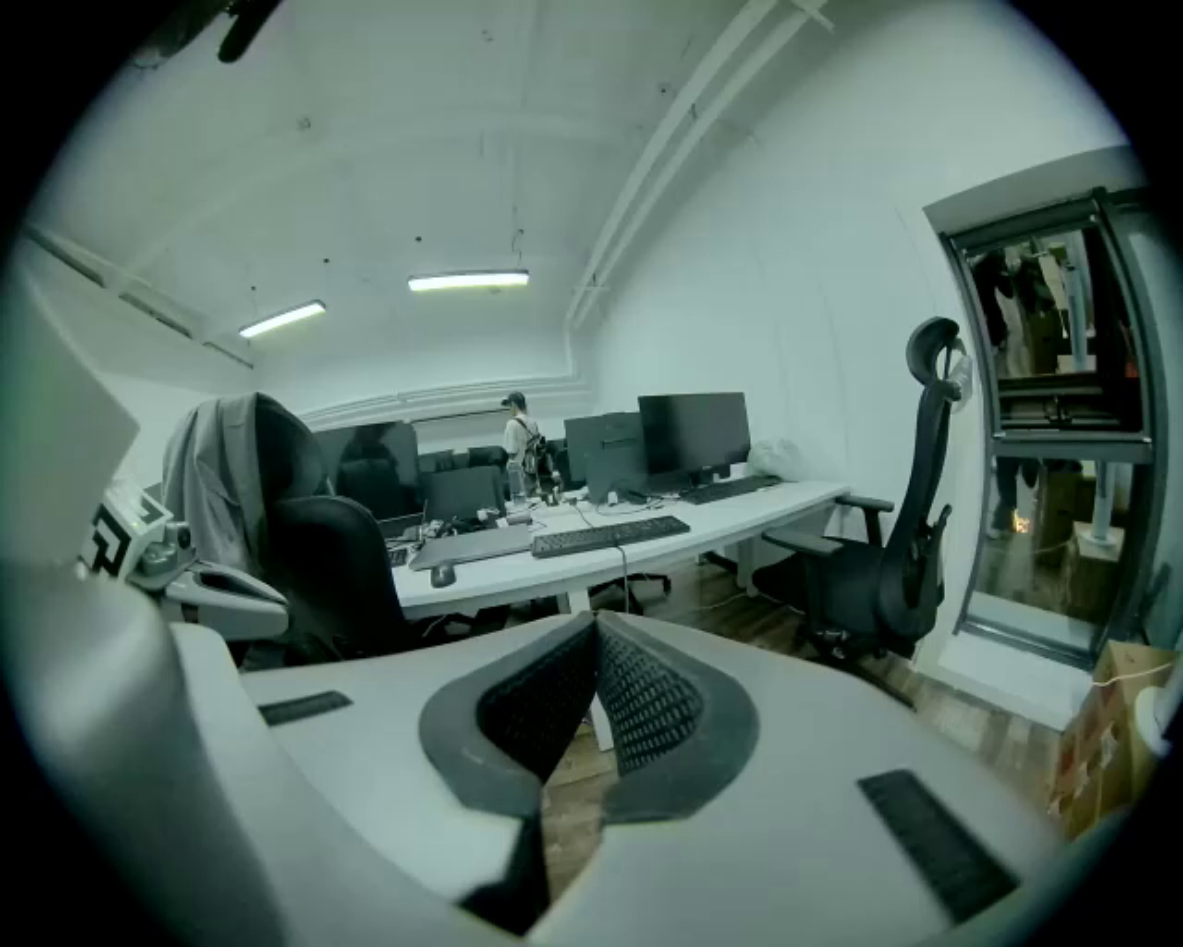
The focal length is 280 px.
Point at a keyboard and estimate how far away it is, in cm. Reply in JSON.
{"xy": [610, 533], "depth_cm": 78.1}
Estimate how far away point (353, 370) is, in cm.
284.3
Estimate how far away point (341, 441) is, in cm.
77.9
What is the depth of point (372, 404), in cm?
301.1
